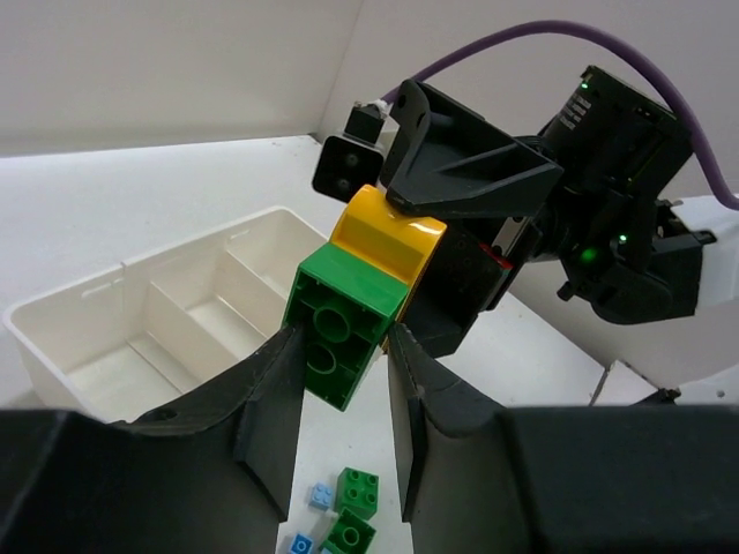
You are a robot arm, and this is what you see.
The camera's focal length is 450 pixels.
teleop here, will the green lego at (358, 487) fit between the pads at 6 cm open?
yes
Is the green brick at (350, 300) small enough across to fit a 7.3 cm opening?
yes
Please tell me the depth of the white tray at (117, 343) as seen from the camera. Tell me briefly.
39.8 cm.
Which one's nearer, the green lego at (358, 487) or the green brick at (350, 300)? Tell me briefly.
That's the green brick.
